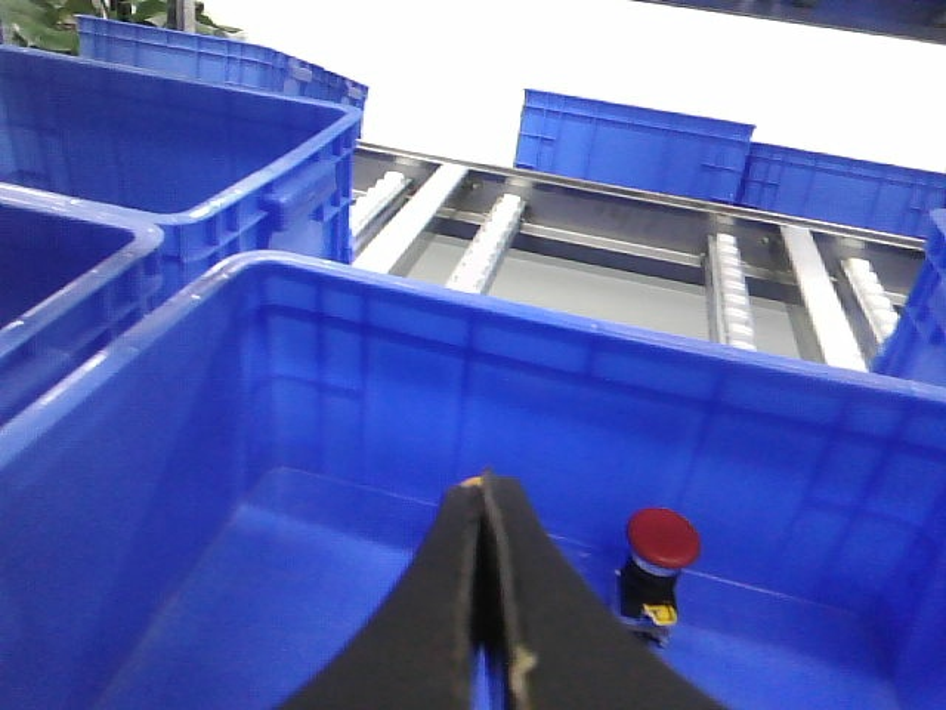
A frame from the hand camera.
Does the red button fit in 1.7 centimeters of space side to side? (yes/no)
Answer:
no
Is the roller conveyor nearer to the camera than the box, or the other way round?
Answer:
the box
